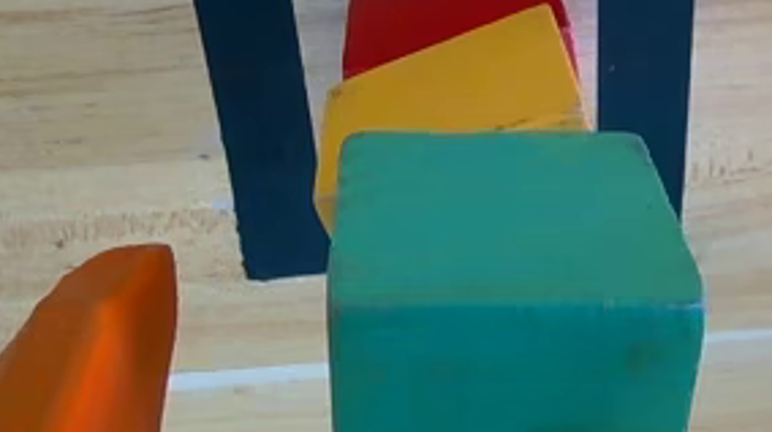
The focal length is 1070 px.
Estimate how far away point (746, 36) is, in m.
0.223
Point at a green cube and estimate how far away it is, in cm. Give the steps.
Position in the image: (512, 275)
Edge pixels: (330, 345), (699, 345)
Size in pixels = 699 - 330 = 369 px
Real size ≈ 3.8 cm
Depth = focal length · real size / size in pixels = 1070 · 3.8 / 369 = 11.0 cm
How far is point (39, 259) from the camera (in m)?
0.249
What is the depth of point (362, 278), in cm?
11.2
